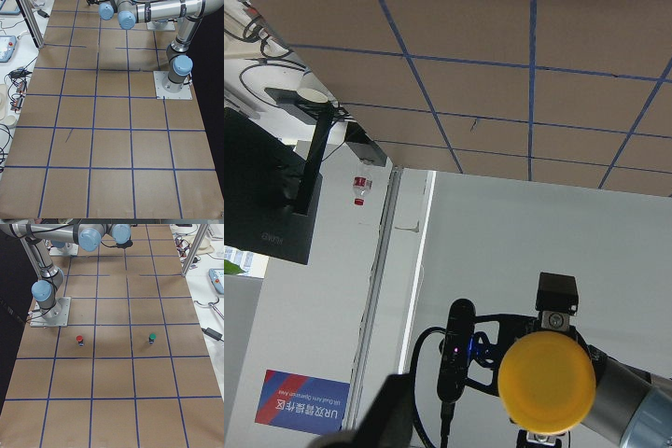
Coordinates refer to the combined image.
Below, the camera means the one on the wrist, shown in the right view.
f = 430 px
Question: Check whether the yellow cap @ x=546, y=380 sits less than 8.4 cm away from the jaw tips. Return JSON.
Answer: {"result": false}

